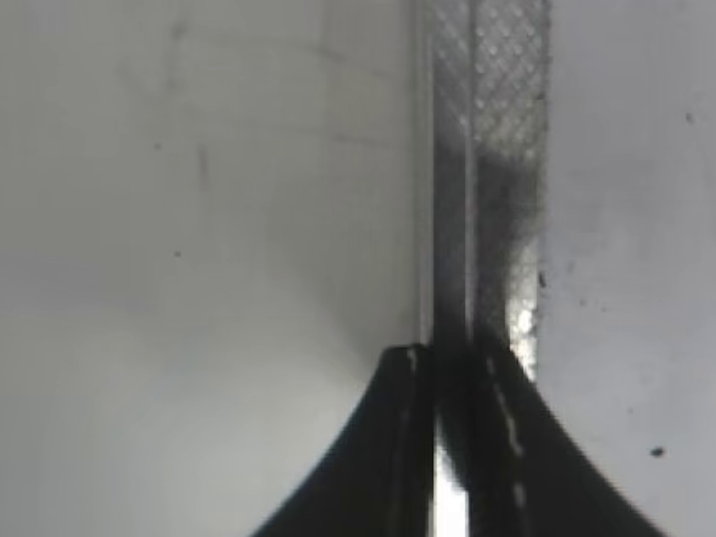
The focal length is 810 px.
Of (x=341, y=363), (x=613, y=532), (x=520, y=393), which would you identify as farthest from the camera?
(x=341, y=363)

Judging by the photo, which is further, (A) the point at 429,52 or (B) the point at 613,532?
(A) the point at 429,52

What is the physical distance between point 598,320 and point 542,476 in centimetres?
4.2

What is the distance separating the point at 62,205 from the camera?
0.11 m

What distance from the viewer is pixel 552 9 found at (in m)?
0.10

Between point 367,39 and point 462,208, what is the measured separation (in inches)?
1.05

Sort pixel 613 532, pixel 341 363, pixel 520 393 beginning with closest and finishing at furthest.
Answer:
pixel 613 532
pixel 520 393
pixel 341 363

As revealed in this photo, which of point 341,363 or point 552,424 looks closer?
point 552,424

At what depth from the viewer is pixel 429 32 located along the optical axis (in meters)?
0.10

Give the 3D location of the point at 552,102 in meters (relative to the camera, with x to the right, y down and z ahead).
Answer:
(0.027, -0.023, 0.109)

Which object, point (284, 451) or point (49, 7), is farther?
point (284, 451)

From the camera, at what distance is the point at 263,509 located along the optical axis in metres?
0.13

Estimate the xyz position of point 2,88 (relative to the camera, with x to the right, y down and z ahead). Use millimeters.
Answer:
(-45, -23, 108)

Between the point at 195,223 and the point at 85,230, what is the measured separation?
0.57 inches

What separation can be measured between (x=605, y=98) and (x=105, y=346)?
0.08 meters

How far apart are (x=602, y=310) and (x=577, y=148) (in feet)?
0.08

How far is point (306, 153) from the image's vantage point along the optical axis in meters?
0.11

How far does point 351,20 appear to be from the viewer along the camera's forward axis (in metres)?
0.11

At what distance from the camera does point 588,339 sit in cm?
12.1

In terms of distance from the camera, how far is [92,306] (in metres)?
0.12

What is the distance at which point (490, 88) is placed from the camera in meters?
0.11

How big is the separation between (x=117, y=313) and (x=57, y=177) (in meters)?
0.02

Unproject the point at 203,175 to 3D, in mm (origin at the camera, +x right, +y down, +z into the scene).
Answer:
(-21, -13, 112)
